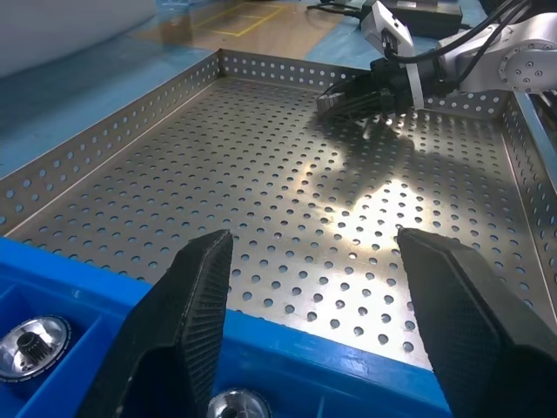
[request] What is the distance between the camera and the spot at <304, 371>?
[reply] About 14.5 cm.
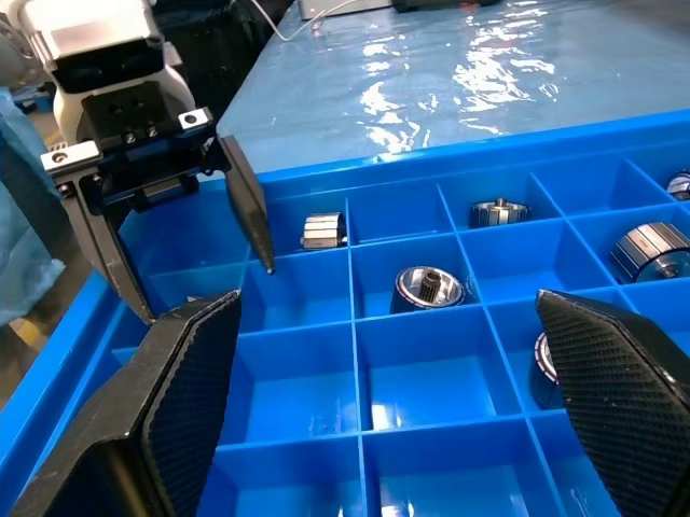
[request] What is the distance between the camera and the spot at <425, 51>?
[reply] About 58.2 cm.
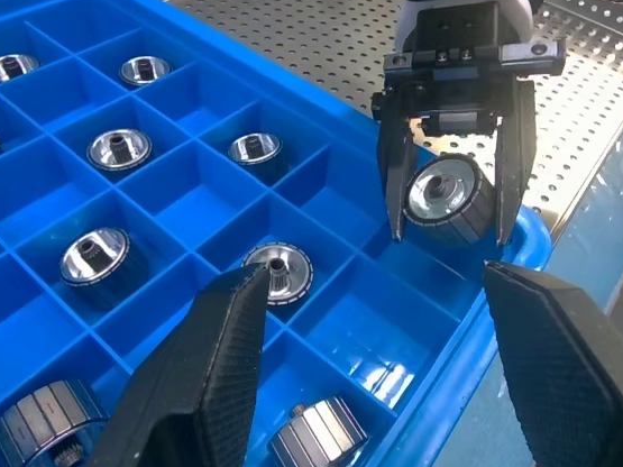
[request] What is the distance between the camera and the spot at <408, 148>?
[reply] About 20.4 cm.
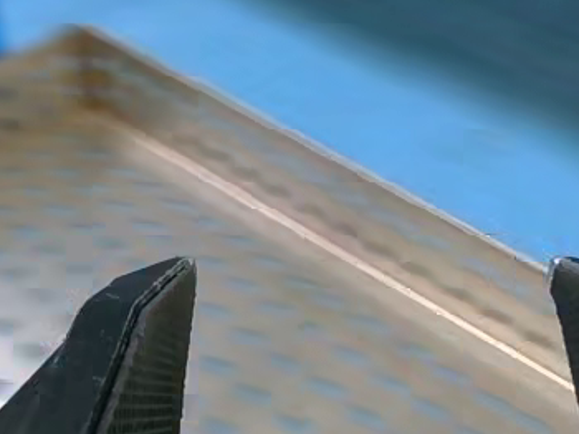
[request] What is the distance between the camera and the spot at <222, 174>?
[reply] About 25.3 cm.
